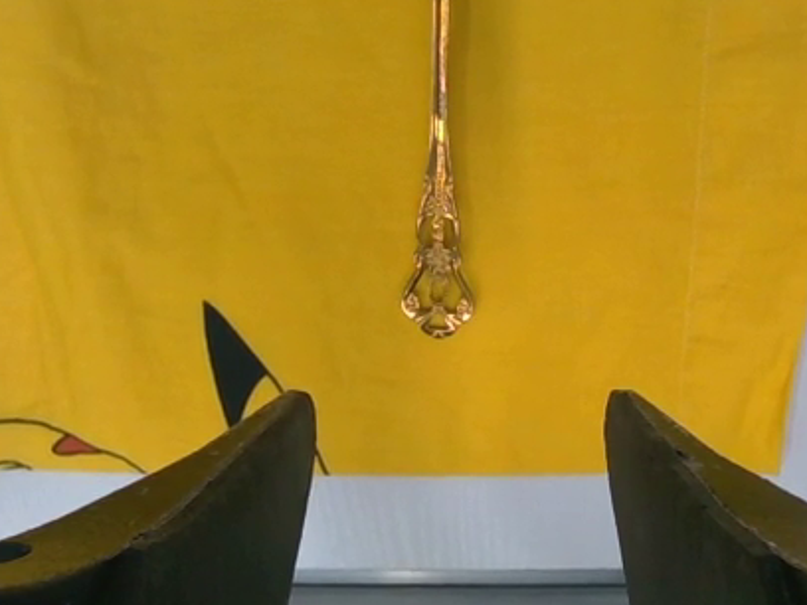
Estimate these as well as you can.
Input: Imagine wiping the image blank with a sideways stroke beginning at the left border. Does the cloth at pixel column 135, row 54 vanish ahead of the centre point?
Output: yes
Input: On a centred gripper, which side is a bumper pad against the cloth at pixel column 135, row 54 least needed, left or right?
Output: right
